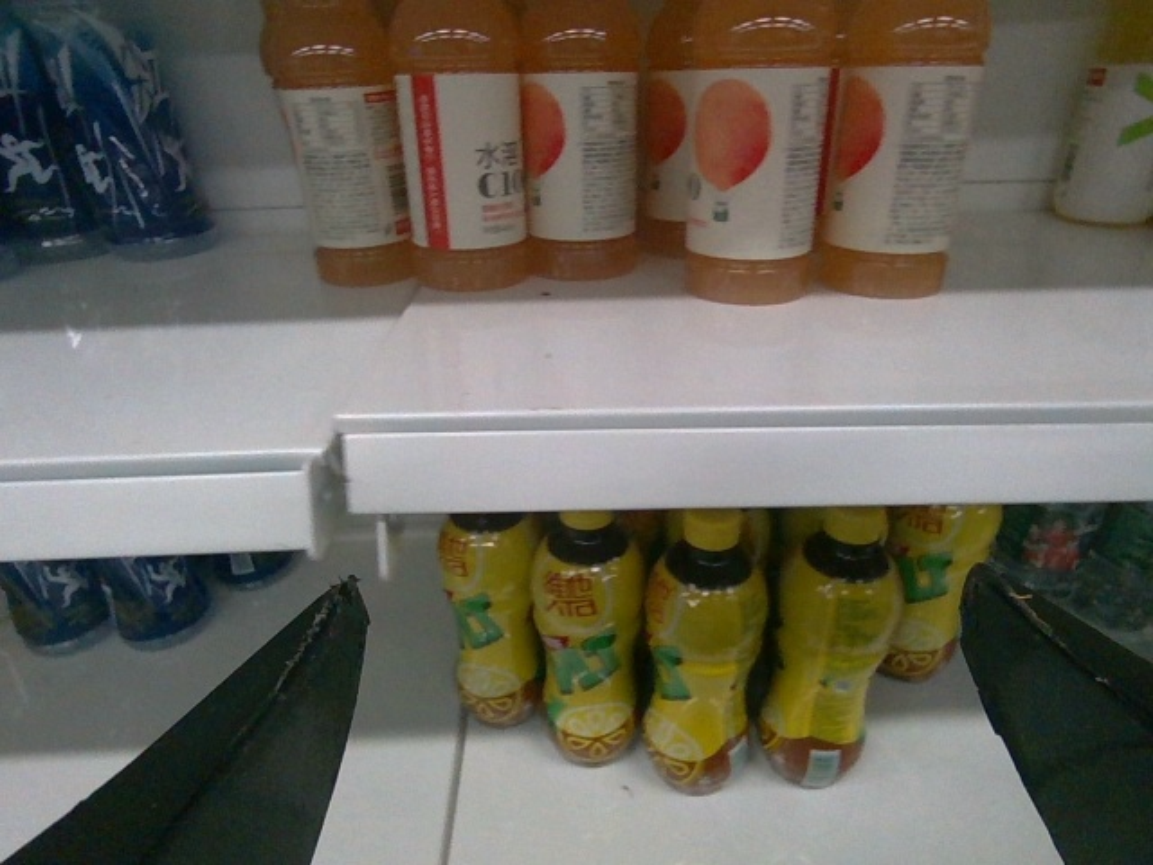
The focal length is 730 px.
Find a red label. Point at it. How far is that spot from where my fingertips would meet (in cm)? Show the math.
Where the fingertips would meet: at (657, 615), depth ≈ 10.0 cm
Red label: at (426, 112), depth ≈ 35.0 cm
Forward = object depth - fingertip depth = 35.0 - 10.0 = 25.0 cm
Right of the fingertips ≈ -9.1 cm
Down from the fingertips ≈ -18.8 cm
Distance = √(forward² + right² + down²) = √(25.0² + (-9.1)² + (-18.8)²) = 32.6 cm
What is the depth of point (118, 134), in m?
0.450
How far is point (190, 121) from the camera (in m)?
0.495
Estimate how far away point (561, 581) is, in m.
0.399
